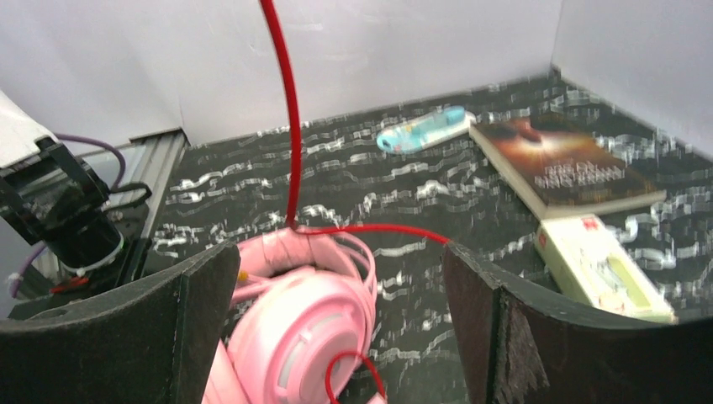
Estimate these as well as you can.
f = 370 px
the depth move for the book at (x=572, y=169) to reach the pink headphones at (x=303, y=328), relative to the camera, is closer
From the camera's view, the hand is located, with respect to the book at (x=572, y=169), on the left.
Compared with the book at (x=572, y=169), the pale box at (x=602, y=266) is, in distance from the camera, closer.
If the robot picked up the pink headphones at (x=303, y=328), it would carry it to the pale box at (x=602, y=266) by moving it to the right in the frame.
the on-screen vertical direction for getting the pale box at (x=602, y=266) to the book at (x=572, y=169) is up
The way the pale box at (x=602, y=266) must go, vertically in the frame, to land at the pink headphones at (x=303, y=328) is down.
